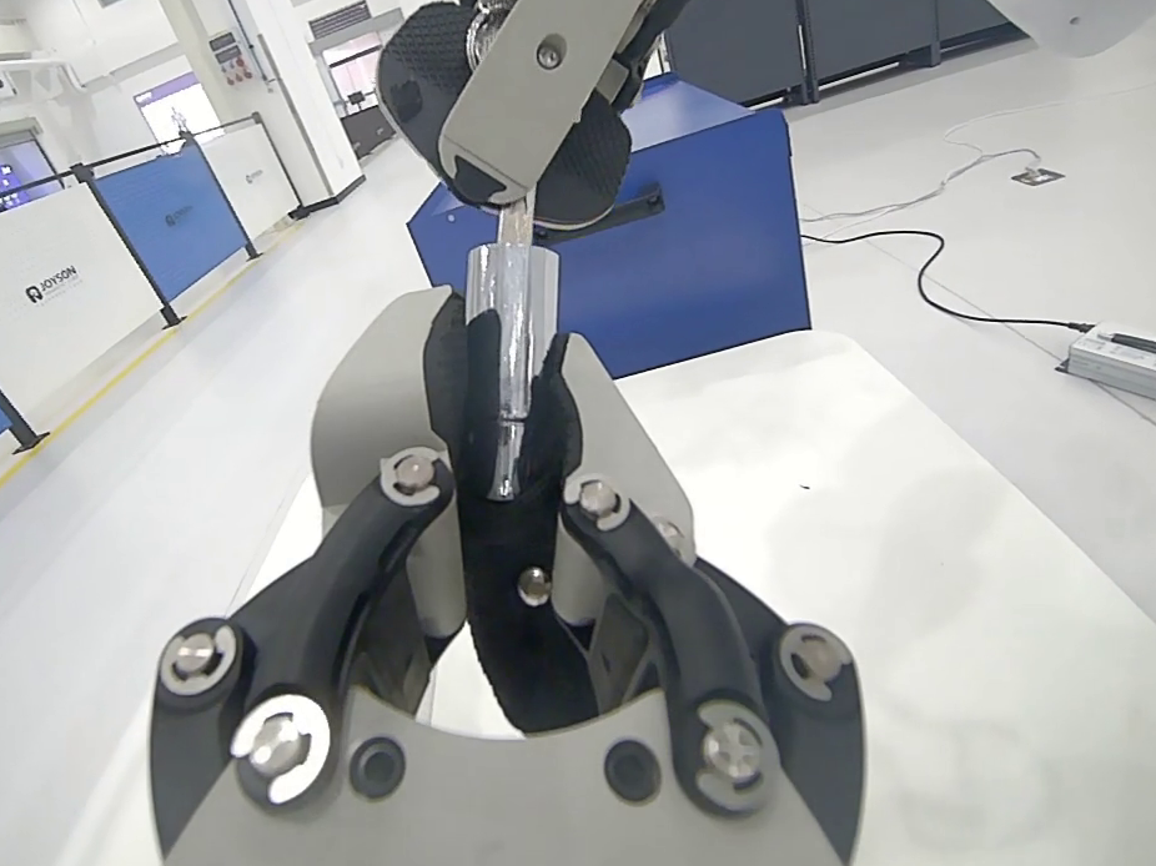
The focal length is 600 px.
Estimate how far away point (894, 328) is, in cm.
154.6
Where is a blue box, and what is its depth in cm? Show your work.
Pixel: (703, 276)
Opposite edges: (547, 244), (794, 198)
Span in pixels = sqrt((794 - 547)^2 + (244 - 198)^2) = 251 px
Actual span: about 25.9 cm
Distance from the camera = focal length * actual span / span in pixels = 600 * 25.9 / 251 = 61.9 cm
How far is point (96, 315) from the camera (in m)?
3.556
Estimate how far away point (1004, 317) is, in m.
1.435
